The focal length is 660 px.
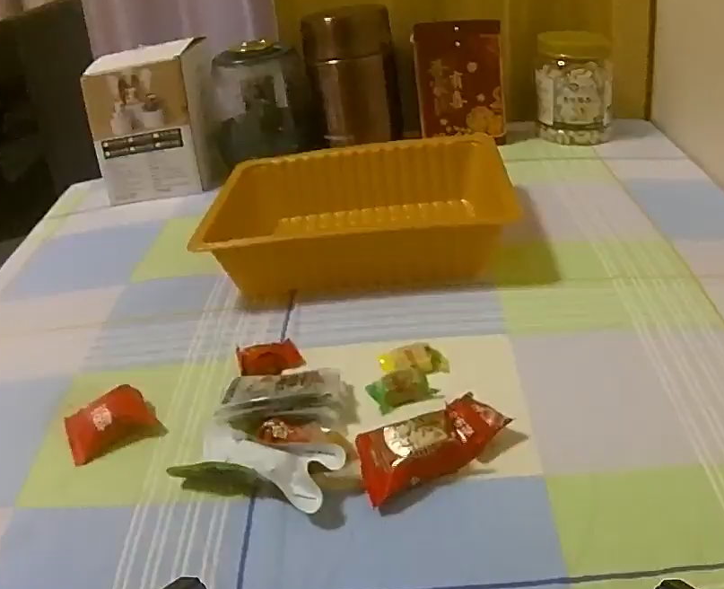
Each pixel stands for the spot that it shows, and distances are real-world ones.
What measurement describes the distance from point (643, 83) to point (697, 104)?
0.510ft

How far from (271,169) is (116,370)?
0.282m

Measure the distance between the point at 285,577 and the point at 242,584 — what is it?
0.96 inches

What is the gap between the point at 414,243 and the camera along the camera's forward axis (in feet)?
1.758

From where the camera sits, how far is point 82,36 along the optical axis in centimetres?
113.0

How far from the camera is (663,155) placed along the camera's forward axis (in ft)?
2.535

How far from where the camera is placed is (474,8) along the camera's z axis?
0.830 m

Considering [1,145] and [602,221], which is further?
[1,145]

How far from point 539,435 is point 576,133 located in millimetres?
533

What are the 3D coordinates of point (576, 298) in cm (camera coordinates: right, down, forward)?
(17.0, 0.0, 51.9)

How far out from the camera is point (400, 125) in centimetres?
84.3

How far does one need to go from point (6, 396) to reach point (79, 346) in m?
0.081

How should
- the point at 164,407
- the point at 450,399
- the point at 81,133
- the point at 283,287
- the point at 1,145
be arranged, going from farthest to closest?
the point at 81,133, the point at 1,145, the point at 283,287, the point at 164,407, the point at 450,399

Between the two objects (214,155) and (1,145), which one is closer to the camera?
(214,155)

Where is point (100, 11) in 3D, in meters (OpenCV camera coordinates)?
(-0.703, -0.784, 1.601)

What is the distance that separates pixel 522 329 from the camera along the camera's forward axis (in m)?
0.491

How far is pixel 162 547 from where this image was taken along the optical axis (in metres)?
0.356

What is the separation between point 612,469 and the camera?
358mm

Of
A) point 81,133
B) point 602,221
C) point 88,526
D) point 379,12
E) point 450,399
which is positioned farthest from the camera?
point 81,133

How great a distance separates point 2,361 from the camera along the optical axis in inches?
22.02

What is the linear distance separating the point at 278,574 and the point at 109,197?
0.643 metres

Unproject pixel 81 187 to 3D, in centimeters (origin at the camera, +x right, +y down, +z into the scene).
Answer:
(-41.6, -17.2, 93.3)

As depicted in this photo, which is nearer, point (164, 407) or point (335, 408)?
point (335, 408)
